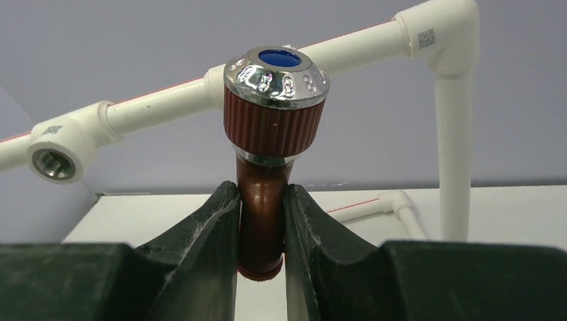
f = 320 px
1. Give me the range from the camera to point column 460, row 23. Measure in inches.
That's 8.1 inches.
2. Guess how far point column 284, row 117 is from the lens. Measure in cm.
10.5 centimeters or so.
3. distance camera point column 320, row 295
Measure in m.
0.061 meters from the camera.
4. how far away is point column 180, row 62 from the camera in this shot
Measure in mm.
It's about 559 millimeters away.
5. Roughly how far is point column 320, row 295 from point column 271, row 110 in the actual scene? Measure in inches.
My estimate is 2.4 inches.
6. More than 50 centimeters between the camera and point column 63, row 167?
No
